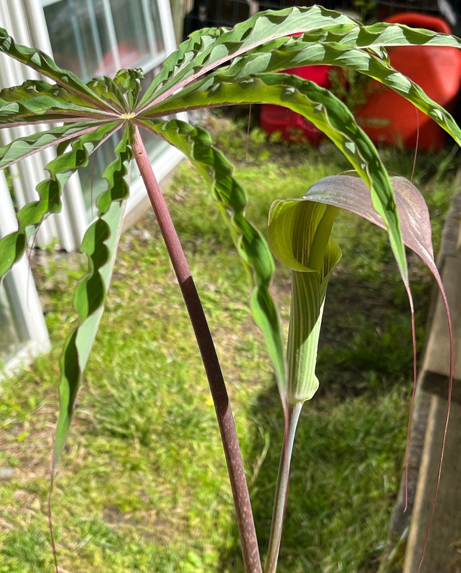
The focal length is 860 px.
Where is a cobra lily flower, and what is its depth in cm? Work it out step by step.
Location: (308, 283)
Endpoints: (303, 199), (303, 401)
Size in the image = 401 − 199 = 202 px
Real size ≈ 12.6 cm
Depth = focal length × real size / size in the image = 860 × 12.6 / 202 = 53.6 cm
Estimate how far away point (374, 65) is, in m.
0.489
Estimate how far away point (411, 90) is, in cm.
48.7
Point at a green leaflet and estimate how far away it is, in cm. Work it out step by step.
Location: (92, 287)
Endpoints: (53, 468), (127, 126)
Size in the image = √((127 − 53)² + (468 − 126)²) = 350 px
Real size ≈ 18.2 cm
Depth = focal length × real size / size in the image = 860 × 18.2 / 350 = 44.7 cm
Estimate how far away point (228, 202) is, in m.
0.458
